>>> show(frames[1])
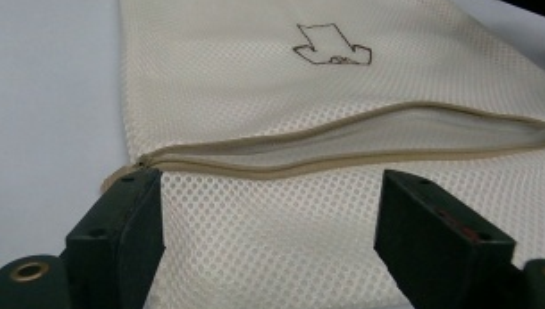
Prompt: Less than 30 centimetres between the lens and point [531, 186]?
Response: yes

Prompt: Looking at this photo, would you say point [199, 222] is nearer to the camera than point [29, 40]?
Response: yes

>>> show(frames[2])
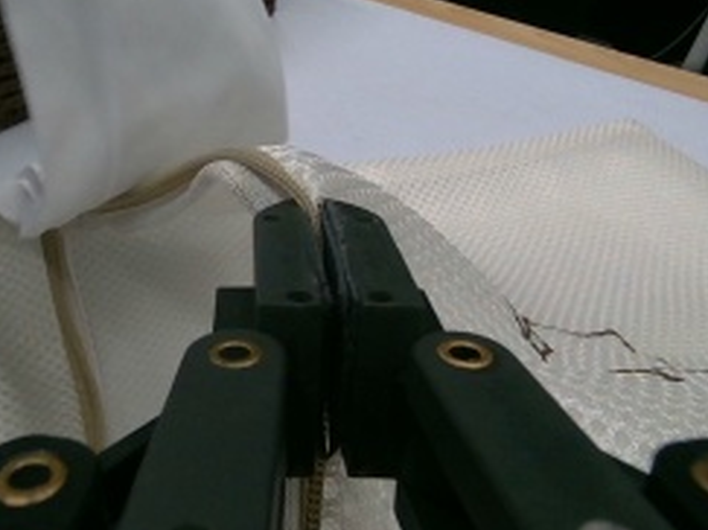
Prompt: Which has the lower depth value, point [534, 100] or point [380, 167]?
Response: point [380, 167]

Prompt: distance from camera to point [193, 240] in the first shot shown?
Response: 15.7 centimetres

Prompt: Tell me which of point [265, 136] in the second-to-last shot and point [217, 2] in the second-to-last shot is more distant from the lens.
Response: point [217, 2] in the second-to-last shot

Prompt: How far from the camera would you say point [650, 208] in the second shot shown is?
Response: 30.9 centimetres

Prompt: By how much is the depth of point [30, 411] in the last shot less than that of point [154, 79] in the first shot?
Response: 5.1 centimetres

